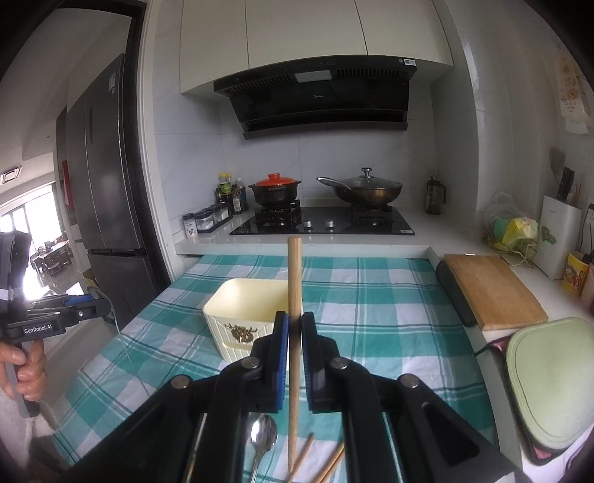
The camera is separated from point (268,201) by 102.8 cm.
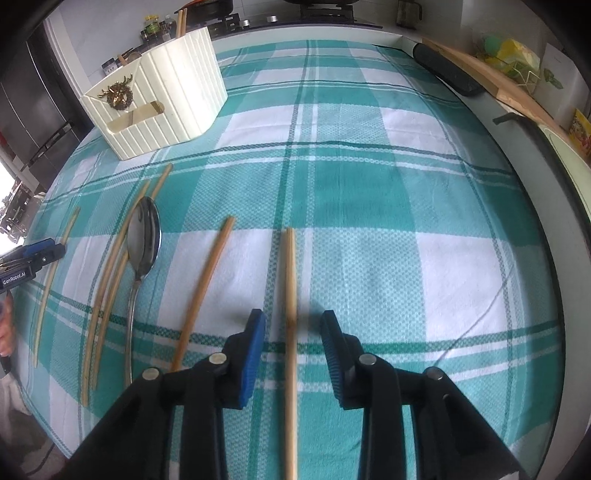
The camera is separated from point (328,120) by 21.1 cm.
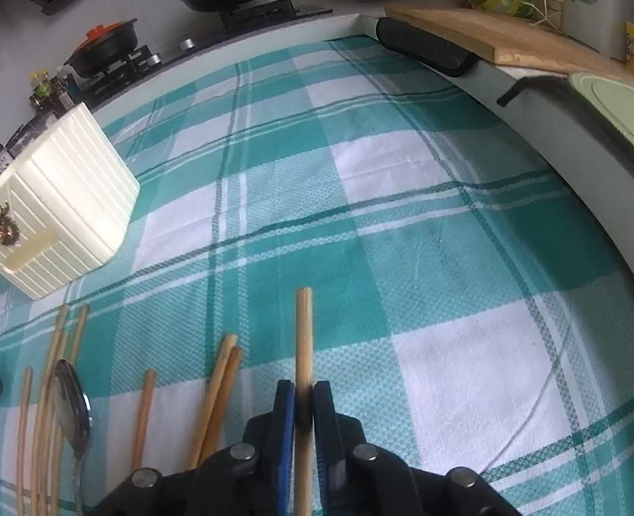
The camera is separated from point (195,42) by 59.8 cm.
